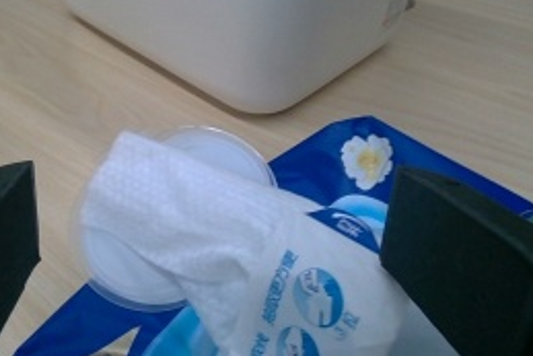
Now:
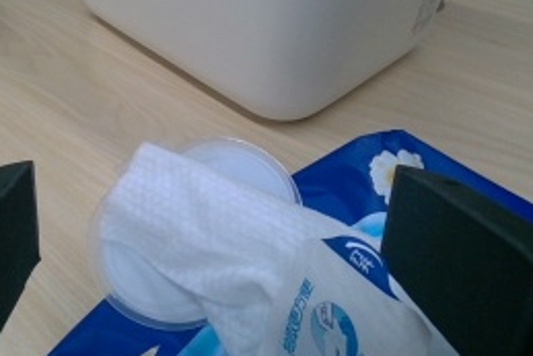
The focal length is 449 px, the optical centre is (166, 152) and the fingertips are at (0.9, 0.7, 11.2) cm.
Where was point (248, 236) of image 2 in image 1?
[225, 216]
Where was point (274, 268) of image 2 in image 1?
[250, 245]
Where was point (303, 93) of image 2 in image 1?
[279, 88]
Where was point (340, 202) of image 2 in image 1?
[314, 187]
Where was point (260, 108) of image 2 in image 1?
[237, 102]
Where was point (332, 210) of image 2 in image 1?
[306, 192]
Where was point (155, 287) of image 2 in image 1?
[135, 270]
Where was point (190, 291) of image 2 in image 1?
[169, 271]
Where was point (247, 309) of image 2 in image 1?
[225, 286]
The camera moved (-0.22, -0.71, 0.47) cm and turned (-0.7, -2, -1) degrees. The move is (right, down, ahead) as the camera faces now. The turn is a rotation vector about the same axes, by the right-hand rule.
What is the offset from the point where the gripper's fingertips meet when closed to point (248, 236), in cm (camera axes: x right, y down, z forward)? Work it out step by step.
In image 1: (225, 216)
Lens distortion: small
Corrected for the turn = (225, 216) rotated by (0.7, 2, 1) degrees = (240, 212)
Disparity in y = 212 - 236 = -24 px
Pixels from centre = 212 - 152 = 60 px
Depth = (focal length × move down - pixels from centre × move ahead) / disparity = (449 × (-0.71) - 60 × 0.47) / (-24) = (-318.79 - 28.2) / (-24) = -346.99 / (-24) = 14.5 cm
Right of the camera = (x - centre x) × depth / focal length = (248 - 166) × 14.5 / 449 = 2.6 cm
Down from the camera = (y - centre y) × depth / focal length = (236 - 152) × 14.5 / 449 = 2.7 cm
From the fingertips = (right, down, depth) - fingertips = (2.6, 2.7, 14.5) - (0.9, 0.7, 11.2) = (1.7, 2.0, 3.3) cm
Between the fingers? no
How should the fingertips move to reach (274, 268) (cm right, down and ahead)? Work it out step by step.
In image 1: (250, 245)
Lens distortion: small
Corrected for the turn = (250, 245) rotated by (0.7, 2, 1) degrees = (265, 242)
Disparity in y = 242 - 268 = -26 px
Pixels from centre = 242 - 152 = 90 px
Depth = (focal length × move down - pixels from centre × move ahead) / disparity = (449 × (-0.71) - 90 × 0.47) / (-26) = (-318.79 - 42.3) / (-26) = -361.09 / (-26) = 13.9 cm
Right of the camera = (x - centre x) × depth / focal length = (274 - 166) × 13.9 / 449 = 3.3 cm
Down from the camera = (y - centre y) × depth / focal length = (268 - 152) × 13.9 / 449 = 3.6 cm
From the fingertips = (right, down, depth) - fingertips = (3.3, 3.6, 13.9) - (0.9, 0.7, 11.2) = (2.4, 2.9, 2.7) cm
Between the fingers? no
